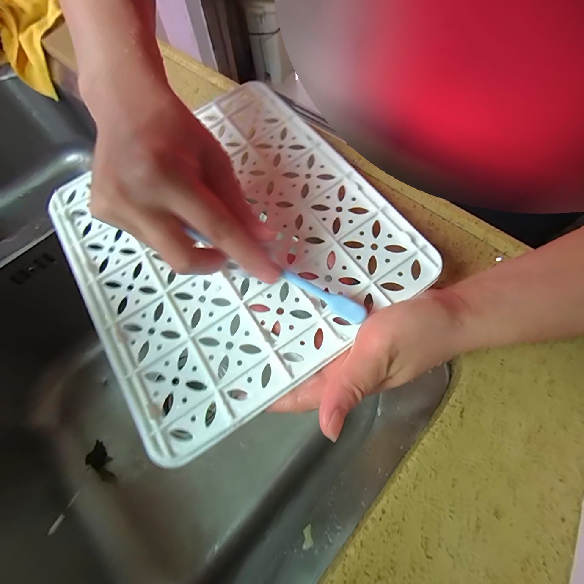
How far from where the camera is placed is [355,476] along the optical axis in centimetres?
19.7

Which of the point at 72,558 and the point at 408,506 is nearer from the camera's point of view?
the point at 408,506

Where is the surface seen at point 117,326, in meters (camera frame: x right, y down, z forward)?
(-0.117, 0.023, 0.200)

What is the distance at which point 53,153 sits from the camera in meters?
0.524

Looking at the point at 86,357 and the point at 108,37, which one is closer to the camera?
the point at 108,37

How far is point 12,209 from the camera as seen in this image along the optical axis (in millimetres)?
507

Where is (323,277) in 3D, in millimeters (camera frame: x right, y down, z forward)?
(21, -10, 202)

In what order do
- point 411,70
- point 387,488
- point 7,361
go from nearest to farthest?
point 387,488 < point 7,361 < point 411,70

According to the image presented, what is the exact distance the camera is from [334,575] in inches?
6.10

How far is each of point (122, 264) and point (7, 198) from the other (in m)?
0.477

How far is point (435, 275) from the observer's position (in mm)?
189

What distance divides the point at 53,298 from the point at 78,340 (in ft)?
0.222

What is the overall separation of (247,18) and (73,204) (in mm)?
1616

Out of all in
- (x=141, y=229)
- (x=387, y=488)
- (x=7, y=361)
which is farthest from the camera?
(x=7, y=361)

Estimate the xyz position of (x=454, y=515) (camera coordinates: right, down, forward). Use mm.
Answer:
(88, 121, 162)

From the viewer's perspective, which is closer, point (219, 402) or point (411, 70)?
point (219, 402)

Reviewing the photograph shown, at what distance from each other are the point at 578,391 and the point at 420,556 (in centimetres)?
13.7

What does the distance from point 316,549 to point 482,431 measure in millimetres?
121

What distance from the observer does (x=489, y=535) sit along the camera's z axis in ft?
0.516

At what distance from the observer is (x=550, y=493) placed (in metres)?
0.164

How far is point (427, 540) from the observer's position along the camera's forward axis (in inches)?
6.23

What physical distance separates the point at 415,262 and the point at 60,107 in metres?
0.568

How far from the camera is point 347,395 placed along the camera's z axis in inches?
5.69
